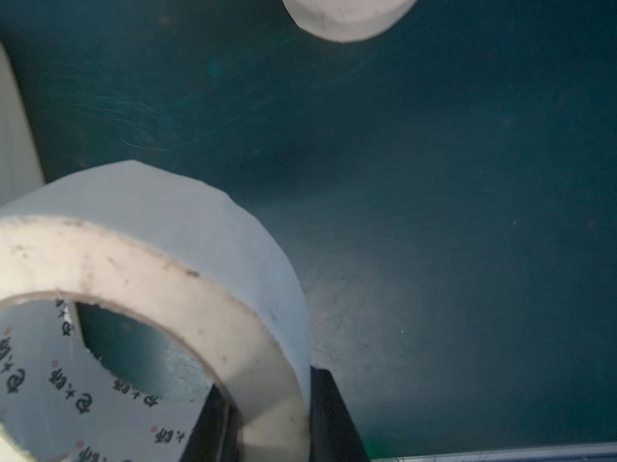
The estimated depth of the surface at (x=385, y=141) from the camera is 25 centimeters.
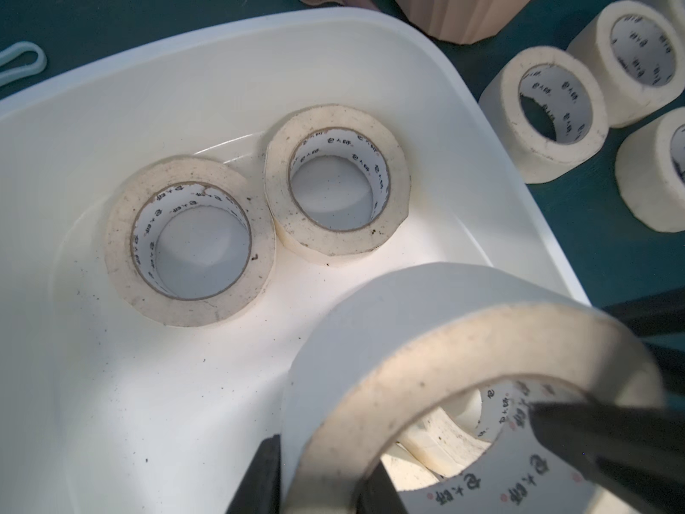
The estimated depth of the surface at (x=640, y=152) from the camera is 32 centimeters.
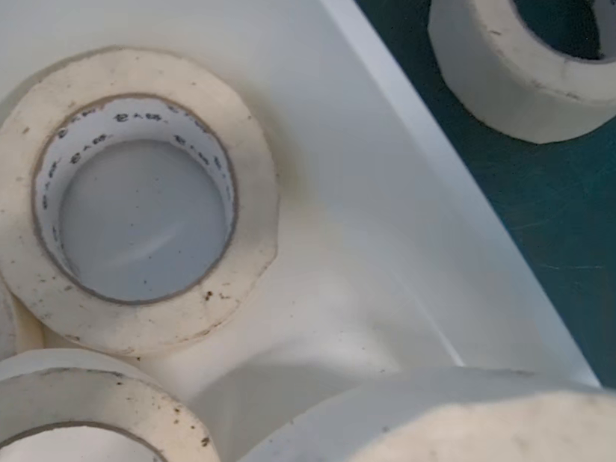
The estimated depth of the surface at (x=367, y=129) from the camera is 18 centimeters.
